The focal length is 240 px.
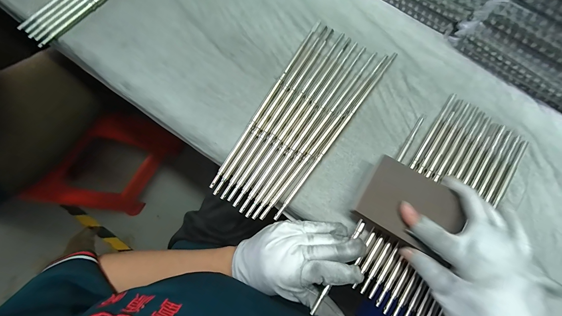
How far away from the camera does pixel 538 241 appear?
0.276m

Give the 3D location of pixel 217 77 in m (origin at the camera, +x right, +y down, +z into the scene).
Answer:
(-0.083, -0.105, 0.319)

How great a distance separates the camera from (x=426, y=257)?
0.228 m

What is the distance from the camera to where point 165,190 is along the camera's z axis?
1.038m

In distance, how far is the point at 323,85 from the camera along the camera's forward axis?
0.314 m

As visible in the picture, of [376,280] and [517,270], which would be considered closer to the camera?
[517,270]

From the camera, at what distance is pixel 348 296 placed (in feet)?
1.359

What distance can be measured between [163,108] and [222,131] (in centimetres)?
8.6

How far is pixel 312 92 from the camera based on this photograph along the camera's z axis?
12.22 inches

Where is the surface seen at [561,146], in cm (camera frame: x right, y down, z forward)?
(34.1, -1.4, 29.6)

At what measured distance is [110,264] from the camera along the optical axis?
280 mm

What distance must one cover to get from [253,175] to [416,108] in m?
0.222

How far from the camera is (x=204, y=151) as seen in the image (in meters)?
0.305

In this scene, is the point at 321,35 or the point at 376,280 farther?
the point at 321,35

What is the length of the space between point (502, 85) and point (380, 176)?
0.231 meters

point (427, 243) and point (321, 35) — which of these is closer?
point (427, 243)

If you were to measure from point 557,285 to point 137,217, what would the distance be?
120.8 centimetres

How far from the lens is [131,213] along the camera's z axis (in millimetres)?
1035

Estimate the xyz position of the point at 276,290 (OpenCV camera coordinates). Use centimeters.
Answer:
(-0.4, 12.9, 23.8)

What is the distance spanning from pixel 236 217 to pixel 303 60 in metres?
0.278

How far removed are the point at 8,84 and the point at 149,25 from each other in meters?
0.358

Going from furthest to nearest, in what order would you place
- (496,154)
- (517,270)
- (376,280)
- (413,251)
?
(496,154)
(376,280)
(413,251)
(517,270)

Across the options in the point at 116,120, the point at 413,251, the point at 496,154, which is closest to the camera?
the point at 413,251
